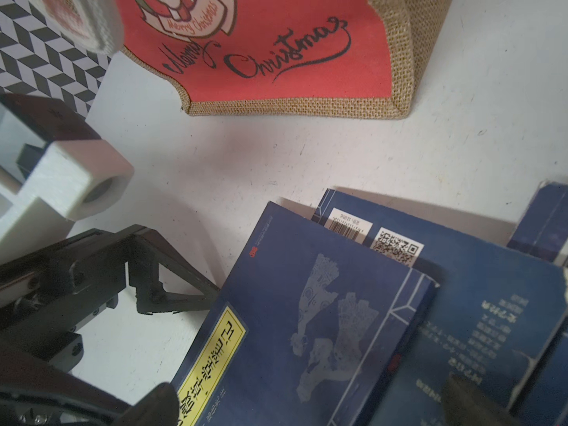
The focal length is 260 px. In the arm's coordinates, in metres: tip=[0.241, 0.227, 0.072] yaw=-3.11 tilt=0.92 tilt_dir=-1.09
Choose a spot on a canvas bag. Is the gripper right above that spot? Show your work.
Canvas bag: at (318, 57)
Where the gripper would land: (322, 384)
Offset right in the picture ~ 0.008 m
Offset up in the picture ~ 0.175 m
Picture right, in the arm's axes = (cos(yaw), sin(yaw)) = (cos(-3.11), sin(-3.11)) = (-1.000, -0.032)
Picture up, in the arm's axes = (-sin(yaw), cos(yaw)) = (0.032, -1.000)
Move = offset right * picture right + offset up * picture up = 0.008 * (-1.000, -0.032) + 0.175 * (0.032, -1.000) = (-0.002, -0.175) m
Target = tip + move = (0.241, 0.227) + (-0.002, -0.175) = (0.239, 0.052) m
Length of the move = sqrt((-0.002)**2 + (-0.175)**2) = 0.175 m
Lined up (within 0.02 m)? 0.175 >= 0.02, so no
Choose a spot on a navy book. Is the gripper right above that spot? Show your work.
Navy book: at (316, 313)
Where the gripper would land: (322, 384)
Offset right in the picture ~ -0.003 m
Offset up in the picture ~ 0.029 m
Picture right, in the arm's axes = (cos(yaw), sin(yaw)) = (cos(-3.11), sin(-3.11)) = (-1.000, -0.032)
Picture up, in the arm's axes = (-sin(yaw), cos(yaw)) = (0.032, -1.000)
Move = offset right * picture right + offset up * picture up = -0.003 * (-1.000, -0.032) + 0.029 * (0.032, -1.000) = (0.004, -0.029) m
Target = tip + move = (0.241, 0.227) + (0.004, -0.029) = (0.245, 0.198) m
Length of the move = sqrt(0.004**2 + (-0.029)**2) = 0.029 m
Lined up (within 0.02 m)? 0.029 >= 0.02, so no
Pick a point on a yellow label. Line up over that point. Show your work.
Yellow label: at (195, 391)
Where the gripper would land: (322, 384)
Offset right in the picture ~ -0.089 m
Offset up in the picture ~ -0.011 m
Picture right, in the arm's axes = (cos(yaw), sin(yaw)) = (cos(-3.11), sin(-3.11)) = (-1.000, -0.032)
Picture up, in the arm's axes = (-sin(yaw), cos(yaw)) = (0.032, -1.000)
Move = offset right * picture right + offset up * picture up = -0.089 * (-1.000, -0.032) + (-0.011) * (0.032, -1.000) = (0.089, 0.014) m
Target = tip + move = (0.241, 0.227) + (0.089, 0.014) = (0.330, 0.241) m
Length of the move = sqrt(0.089**2 + 0.014**2) = 0.090 m
Lined up before the move (within 0.02 m)? 0.090 >= 0.02, so no
